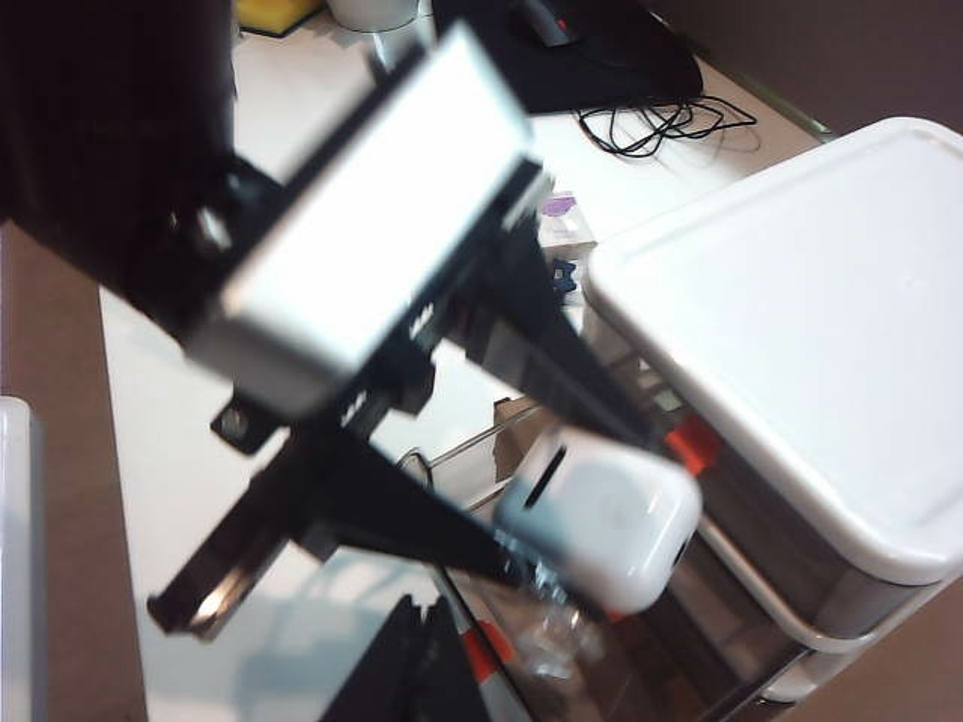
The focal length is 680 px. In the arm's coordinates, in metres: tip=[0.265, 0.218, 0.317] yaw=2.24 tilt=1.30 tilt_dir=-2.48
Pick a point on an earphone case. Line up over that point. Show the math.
Earphone case: pixel (602, 519)
Spot straight below the gripper: below the picture
Offset right in the picture ~ 0.039 m
Offset up in the picture ~ 0.054 m
Picture right, in the arm's axes = (cos(yaw), sin(yaw)) = (cos(2.24), sin(2.24)) = (-0.620, 0.784)
Picture up, in the arm's axes = (-sin(yaw), cos(yaw)) = (-0.784, -0.620)
Move = offset right * picture right + offset up * picture up = 0.039 * (-0.620, 0.784) + 0.054 * (-0.784, -0.620) = (-0.067, -0.003) m
New position = tip + move = (0.265, 0.218) + (-0.067, -0.003) = (0.198, 0.215) m
Length of the move = sqrt((-0.067)**2 + (-0.003)**2) = 0.067 m
Already lined up (within 0.02 m)? 0.067 >= 0.02, so no
